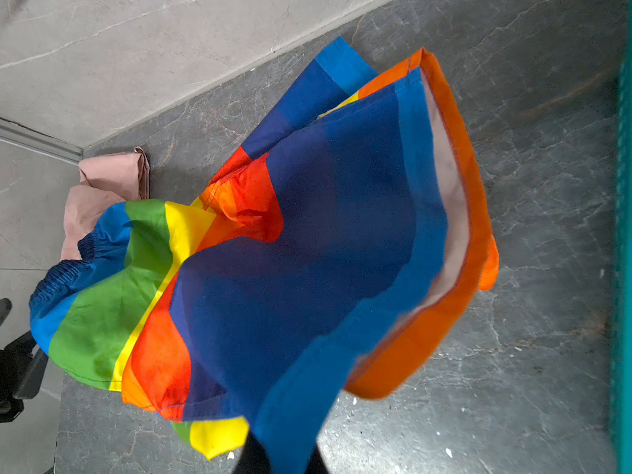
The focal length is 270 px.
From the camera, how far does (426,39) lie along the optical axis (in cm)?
30.1

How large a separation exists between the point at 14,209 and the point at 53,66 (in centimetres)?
35.3

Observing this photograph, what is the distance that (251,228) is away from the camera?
0.932ft

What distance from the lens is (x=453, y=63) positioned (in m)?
0.29

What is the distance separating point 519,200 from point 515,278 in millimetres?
63

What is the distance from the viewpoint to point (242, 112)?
1.284ft

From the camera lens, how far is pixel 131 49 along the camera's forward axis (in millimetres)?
367

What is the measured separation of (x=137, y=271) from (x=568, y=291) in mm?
378

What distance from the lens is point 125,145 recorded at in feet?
1.68

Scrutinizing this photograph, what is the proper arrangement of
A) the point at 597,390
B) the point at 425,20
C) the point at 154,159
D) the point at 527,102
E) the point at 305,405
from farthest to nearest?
the point at 154,159 > the point at 425,20 > the point at 527,102 > the point at 597,390 > the point at 305,405

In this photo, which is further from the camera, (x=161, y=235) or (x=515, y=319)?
(x=161, y=235)

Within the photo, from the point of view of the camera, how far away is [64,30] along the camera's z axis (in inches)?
12.85

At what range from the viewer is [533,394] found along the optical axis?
0.24m

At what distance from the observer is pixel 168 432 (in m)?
0.38

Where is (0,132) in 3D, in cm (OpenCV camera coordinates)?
(-68.2, -21.2, 48.8)

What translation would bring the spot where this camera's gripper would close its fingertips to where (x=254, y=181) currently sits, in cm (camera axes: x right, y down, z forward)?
(-5.7, -10.7, 19.3)

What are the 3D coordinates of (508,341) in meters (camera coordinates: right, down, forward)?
(0.159, 0.082, 0.247)

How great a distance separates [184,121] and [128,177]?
0.15 meters

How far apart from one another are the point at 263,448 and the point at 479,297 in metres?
0.25

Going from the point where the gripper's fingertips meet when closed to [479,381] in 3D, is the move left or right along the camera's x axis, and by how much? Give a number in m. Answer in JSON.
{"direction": "right", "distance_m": 0.153}

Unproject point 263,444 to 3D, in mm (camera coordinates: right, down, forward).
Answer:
(-13, 46, 62)

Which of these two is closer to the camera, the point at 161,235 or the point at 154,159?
the point at 161,235

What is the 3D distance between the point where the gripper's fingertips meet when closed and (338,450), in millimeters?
254

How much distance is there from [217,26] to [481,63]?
324 millimetres

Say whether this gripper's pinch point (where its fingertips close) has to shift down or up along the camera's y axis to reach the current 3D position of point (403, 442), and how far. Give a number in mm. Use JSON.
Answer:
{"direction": "down", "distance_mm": 133}

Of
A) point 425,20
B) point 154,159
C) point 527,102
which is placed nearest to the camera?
point 527,102

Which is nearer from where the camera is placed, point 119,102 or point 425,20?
point 425,20
